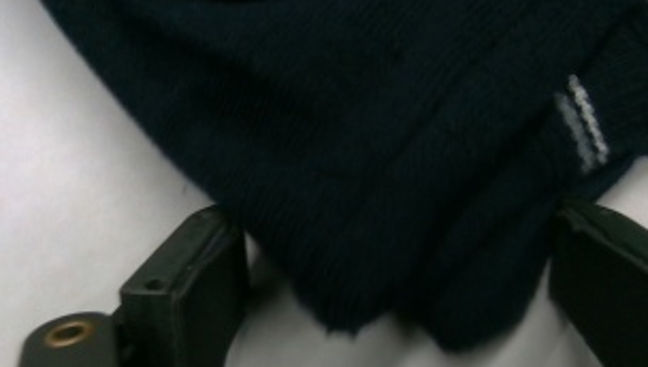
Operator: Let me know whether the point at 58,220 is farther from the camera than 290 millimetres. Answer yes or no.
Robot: no
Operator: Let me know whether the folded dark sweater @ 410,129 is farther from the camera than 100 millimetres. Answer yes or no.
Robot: no
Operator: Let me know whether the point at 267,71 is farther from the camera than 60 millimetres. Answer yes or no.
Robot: yes
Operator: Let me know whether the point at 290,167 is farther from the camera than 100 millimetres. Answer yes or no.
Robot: no
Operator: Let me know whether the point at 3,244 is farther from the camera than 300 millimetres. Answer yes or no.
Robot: no
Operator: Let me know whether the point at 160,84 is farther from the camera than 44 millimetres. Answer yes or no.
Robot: yes
